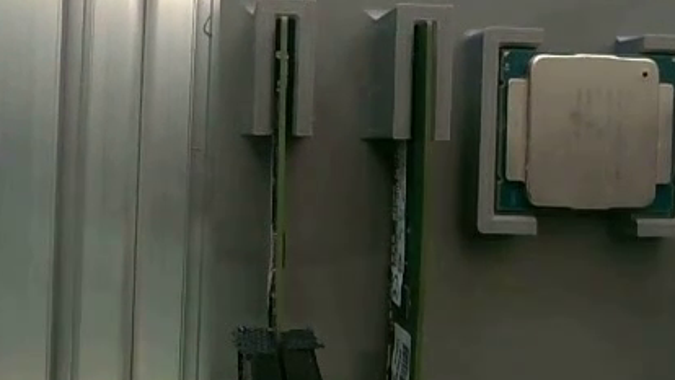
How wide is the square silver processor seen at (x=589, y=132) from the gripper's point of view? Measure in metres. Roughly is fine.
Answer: 0.04
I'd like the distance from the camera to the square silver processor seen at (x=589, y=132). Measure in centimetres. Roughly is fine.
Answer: 18
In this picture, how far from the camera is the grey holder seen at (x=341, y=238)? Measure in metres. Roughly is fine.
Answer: 0.19
